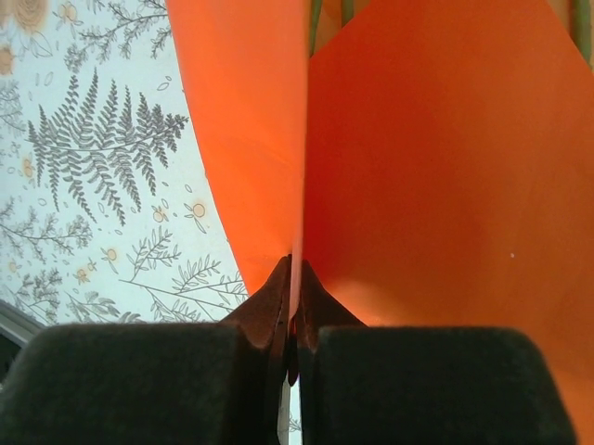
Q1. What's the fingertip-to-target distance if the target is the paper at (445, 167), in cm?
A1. about 7.3 cm

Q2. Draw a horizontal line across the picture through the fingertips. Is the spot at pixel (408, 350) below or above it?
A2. below

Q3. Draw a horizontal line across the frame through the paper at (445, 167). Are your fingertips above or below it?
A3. below

